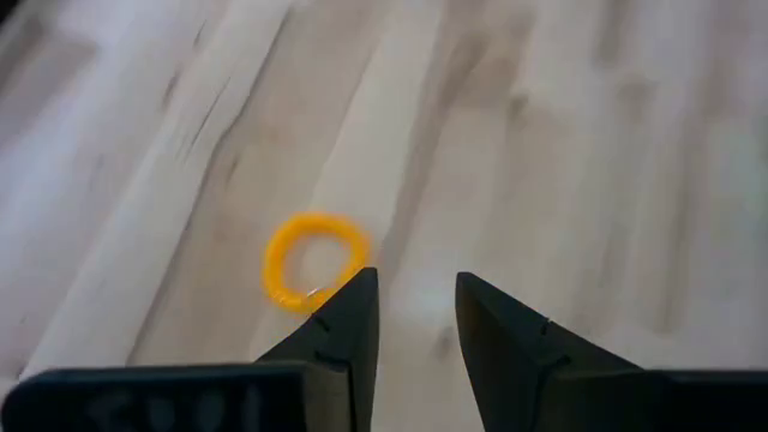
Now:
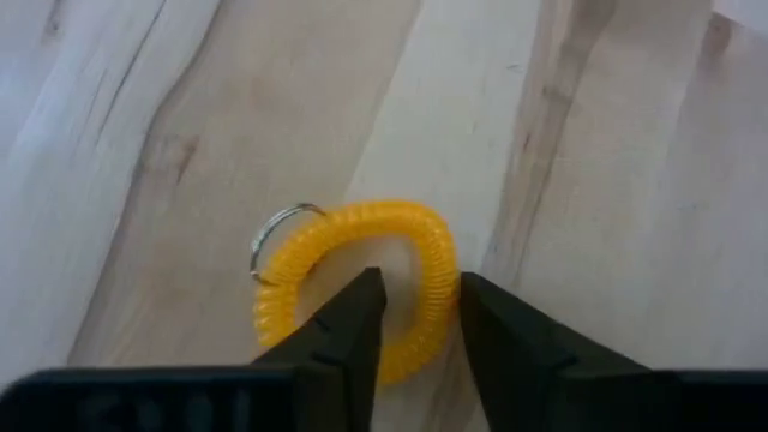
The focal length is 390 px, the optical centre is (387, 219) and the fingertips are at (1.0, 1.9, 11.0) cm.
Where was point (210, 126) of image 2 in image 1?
[245, 152]
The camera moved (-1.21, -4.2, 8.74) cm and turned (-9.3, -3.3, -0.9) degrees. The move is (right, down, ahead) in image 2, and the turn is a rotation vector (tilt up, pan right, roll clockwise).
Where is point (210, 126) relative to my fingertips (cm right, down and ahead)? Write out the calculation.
Same point in image 1: (245, 152)
Lens distortion: small
Corrected for the turn = (245, 152) rotated by (9.3, 3.3, 0.9) degrees = (266, 84)
Disparity in x = 266 - 210 = 56 px
Pixels from centre = 266 - 387 = -121 px
Depth = (focal length * move right - pixels from centre * move ahead) / disparity = (390 * (-1.21) - (-121) * 8.74) / 56 = (-471.9 - (-1057.54)) / 56 = 585.64 / 56 = 10.5 cm
Right of the camera = (x - centre x) * depth / focal length = (210 - 387) * 10.5 / 390 = -4.8 cm
Down from the camera = (y - centre y) * depth / focal length = (126 - 219) * 10.5 / 390 = -2.5 cm
From the fingertips = (right, down, depth) - fingertips = (-4.8, -2.5, 10.5) - (1.0, 1.9, 11.0) = (-5.8, -4.4, -0.5) cm
Would the fingertips close on that exact spot? no
